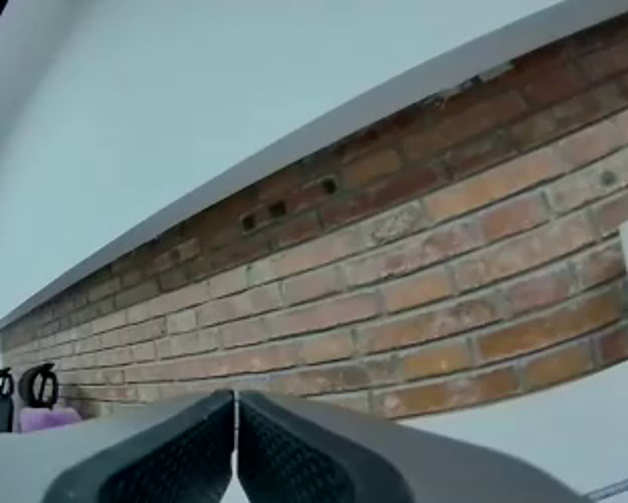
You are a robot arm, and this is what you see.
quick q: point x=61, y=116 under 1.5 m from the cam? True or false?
True
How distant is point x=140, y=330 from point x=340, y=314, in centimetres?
About 59.7 cm
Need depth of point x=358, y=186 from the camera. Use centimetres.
About 57.3 cm
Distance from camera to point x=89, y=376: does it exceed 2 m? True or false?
False
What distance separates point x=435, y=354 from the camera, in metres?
About 0.496 m
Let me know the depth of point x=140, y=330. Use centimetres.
About 77.6 cm
